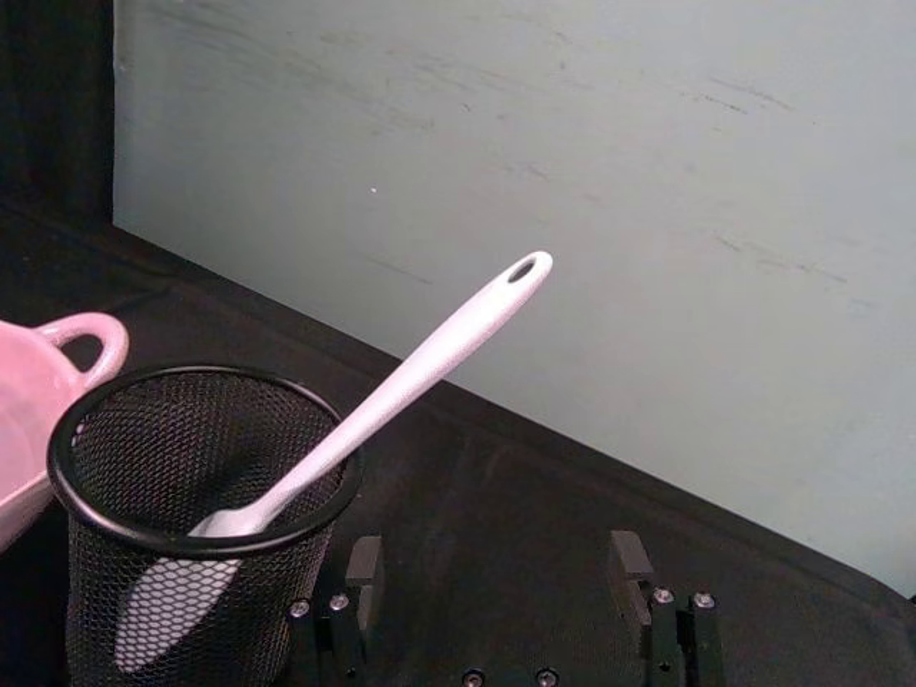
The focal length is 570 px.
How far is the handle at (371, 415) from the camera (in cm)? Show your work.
True size ≈ 12.9 cm
Edges: (261, 516), (548, 255)
Size in the image = √((548 - 261)² + (516 - 255)²) = 388 px
Distance from the camera = focal length · true size / size in the image = 570 · 12.9 / 388 = 19.0 cm
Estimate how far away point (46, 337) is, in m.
0.26
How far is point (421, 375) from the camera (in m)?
0.18
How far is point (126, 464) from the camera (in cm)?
19.9
